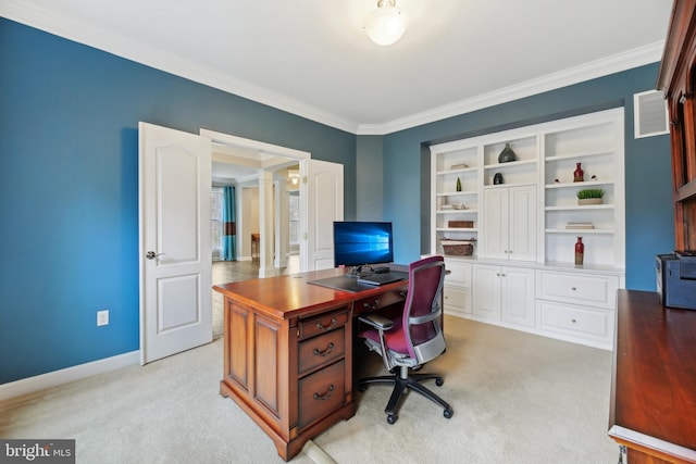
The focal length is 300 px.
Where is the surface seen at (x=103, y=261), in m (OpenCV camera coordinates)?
(-2.02, 0.24, 2.46)

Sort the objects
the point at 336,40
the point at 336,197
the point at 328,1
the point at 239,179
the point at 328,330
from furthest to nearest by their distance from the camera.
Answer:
the point at 239,179, the point at 336,197, the point at 336,40, the point at 328,1, the point at 328,330

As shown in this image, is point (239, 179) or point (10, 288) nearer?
point (10, 288)

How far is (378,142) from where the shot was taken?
4688 mm

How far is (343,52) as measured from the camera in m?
2.66

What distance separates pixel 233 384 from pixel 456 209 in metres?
3.47

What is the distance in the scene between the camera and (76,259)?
2336 mm

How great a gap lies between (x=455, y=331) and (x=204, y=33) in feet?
12.2

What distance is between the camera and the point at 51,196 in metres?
2.24

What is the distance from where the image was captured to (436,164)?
4402 mm

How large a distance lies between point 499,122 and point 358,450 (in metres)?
3.58

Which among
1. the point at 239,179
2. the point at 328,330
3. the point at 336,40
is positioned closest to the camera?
the point at 328,330

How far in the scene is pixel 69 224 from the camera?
2303 mm

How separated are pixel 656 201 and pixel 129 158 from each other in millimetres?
4615

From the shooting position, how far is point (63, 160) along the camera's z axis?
7.48 feet

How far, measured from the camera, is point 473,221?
4.19 metres

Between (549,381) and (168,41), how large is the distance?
4138 mm

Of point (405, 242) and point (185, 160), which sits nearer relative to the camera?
point (185, 160)

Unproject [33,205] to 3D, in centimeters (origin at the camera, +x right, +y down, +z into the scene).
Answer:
(-230, -19, 217)

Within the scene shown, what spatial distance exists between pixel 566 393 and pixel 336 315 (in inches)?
70.1

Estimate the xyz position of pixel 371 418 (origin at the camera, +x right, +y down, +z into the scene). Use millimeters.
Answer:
(145, 1163, 1847)

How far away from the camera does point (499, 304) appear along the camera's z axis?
3.52 metres
